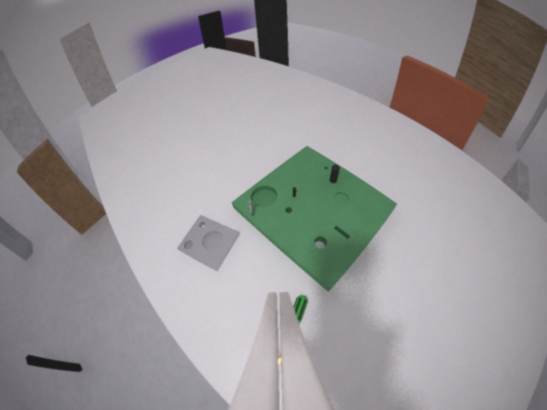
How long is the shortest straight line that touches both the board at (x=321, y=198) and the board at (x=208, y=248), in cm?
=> 3 cm
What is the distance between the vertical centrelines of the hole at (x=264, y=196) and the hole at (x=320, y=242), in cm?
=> 13 cm
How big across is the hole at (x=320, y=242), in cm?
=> 2 cm
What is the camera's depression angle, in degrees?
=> 55°
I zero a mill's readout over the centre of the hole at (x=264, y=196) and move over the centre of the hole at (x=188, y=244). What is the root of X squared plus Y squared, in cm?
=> 15 cm
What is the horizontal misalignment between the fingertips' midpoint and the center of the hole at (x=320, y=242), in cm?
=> 15 cm
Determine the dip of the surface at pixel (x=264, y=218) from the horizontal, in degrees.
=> 0°
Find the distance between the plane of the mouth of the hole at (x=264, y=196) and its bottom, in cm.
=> 1 cm
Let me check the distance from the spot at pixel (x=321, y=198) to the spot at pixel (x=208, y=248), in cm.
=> 21 cm
